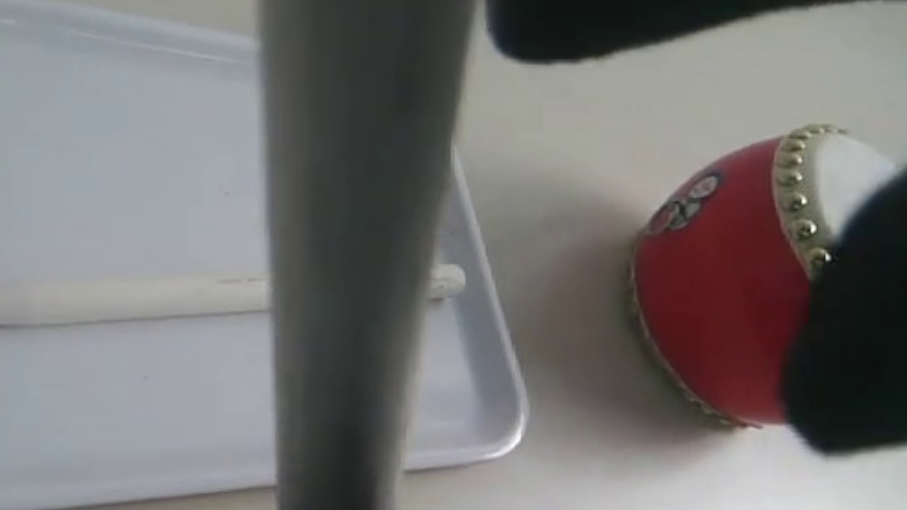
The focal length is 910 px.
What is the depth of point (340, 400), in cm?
8.2
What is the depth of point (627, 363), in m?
0.448
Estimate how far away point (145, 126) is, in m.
0.360
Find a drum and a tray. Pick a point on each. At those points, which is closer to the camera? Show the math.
Drum: at (728, 257), depth: about 40.5 cm
Tray: at (26, 137), depth: about 33.2 cm
Compare the depths: 33.2 < 40.5
Closer: tray
